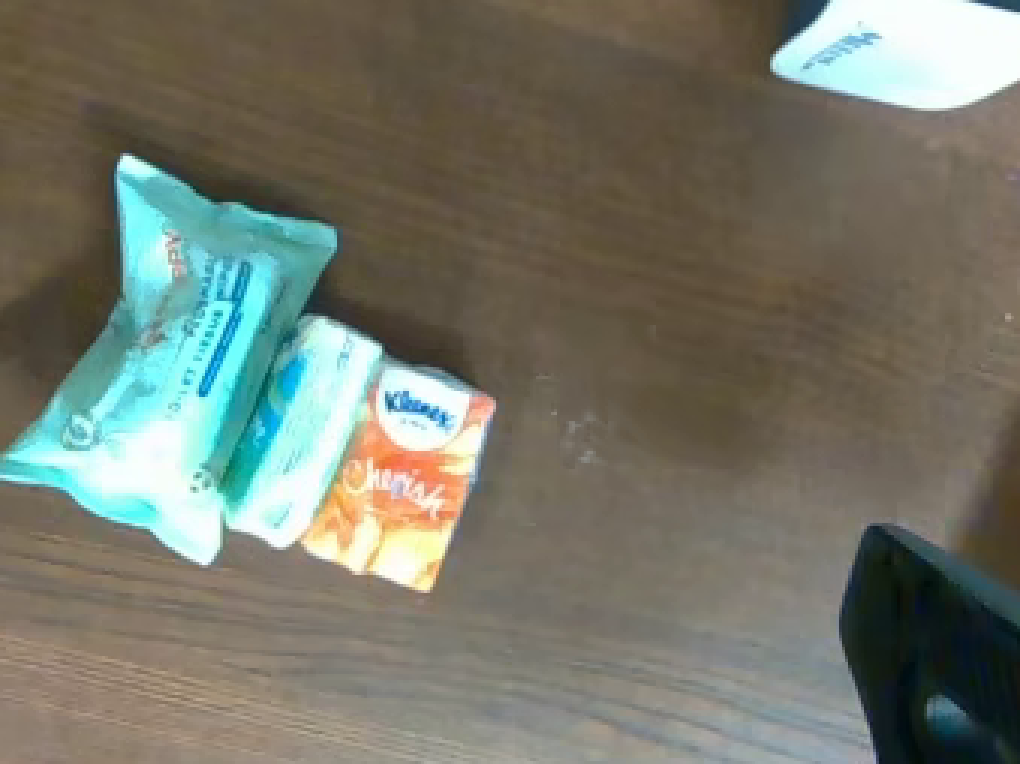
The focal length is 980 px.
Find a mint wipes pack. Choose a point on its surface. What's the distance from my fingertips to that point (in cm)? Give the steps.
Where the fingertips would meet: at (361, 588), depth ≈ 9.5 cm
Mint wipes pack: at (130, 440), depth ≈ 32.0 cm
Forward = object depth - fingertip depth = 32.0 - 9.5 = 22.5 cm
Right of the fingertips ≈ -7.8 cm
Down from the fingertips ≈ 3.1 cm
Distance = sqrt(forward^2 + right^2 + down^2) = sqrt(22.5^2 + (-7.8)^2 + 3.1^2) = 24.0 cm
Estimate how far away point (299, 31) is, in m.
0.382
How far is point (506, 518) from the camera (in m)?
0.382
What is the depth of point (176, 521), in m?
0.331
